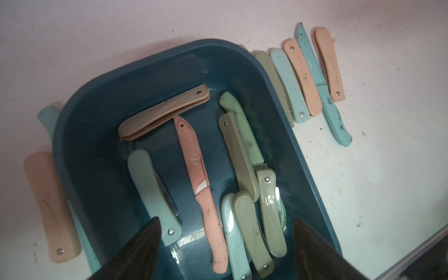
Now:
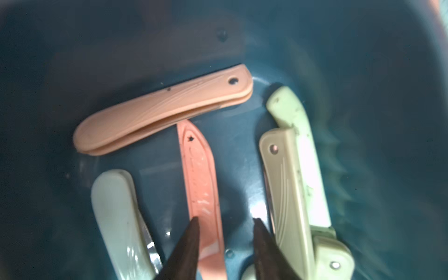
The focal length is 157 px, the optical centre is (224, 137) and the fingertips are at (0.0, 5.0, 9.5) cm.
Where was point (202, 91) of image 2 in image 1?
[184, 99]
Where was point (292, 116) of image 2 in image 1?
[232, 105]
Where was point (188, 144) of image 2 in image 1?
[181, 128]
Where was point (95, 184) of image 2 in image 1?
[130, 157]
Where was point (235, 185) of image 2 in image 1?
[209, 149]
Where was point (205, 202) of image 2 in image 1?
[195, 159]
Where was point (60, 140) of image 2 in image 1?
[108, 135]
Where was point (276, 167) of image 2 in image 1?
[228, 132]
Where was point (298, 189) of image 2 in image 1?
[240, 141]
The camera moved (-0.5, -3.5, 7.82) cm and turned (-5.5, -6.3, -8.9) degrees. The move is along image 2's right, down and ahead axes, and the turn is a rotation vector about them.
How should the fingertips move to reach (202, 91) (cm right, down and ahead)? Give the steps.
Same point in image 1: (184, 99)
Lens distortion: small, but non-square pixels can throw off triangulation
Depth by eye ≈ 8.1 cm
Right of the camera ≈ -1.1 cm
Down from the camera ≈ -2.2 cm
Offset = (right, down, depth) − fingertips = (-1.1, -2.2, 8.1) − (0.0, 5.0, 9.5) = (-1.1, -7.2, -1.4) cm
Between the fingers? no
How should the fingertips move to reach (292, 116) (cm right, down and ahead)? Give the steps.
Same point in image 1: (232, 105)
Lens distortion: small
Without the rotation = (232, 105) rotated by (5.5, 6.3, 8.9) degrees = (256, 92)
Shift in x = 256 − 292 = -36 px
Pixels from centre = 256 − 224 = 32 px
Depth = (focal length × move right − pixels from centre × move ahead) ÷ shift = (157 × (-0.5) − 32 × 7.82) ÷ (-36) = (-78.5 − 250.24) ÷ (-36) = -328.74 ÷ (-36) = 9.1 cm
Right of the camera = (x − centre x) × depth ÷ focal length = (292 − 224) × 9.1 ÷ 157 = 3.9 cm
Down from the camera = (y − centre y) × depth ÷ focal length = (116 − 137) × 9.1 ÷ 157 = -1.2 cm
Offset = (right, down, depth) − fingertips = (3.9, -1.2, 9.1) − (0.0, 5.0, 9.5) = (3.9, -6.2, -0.4) cm
Between the fingers? no
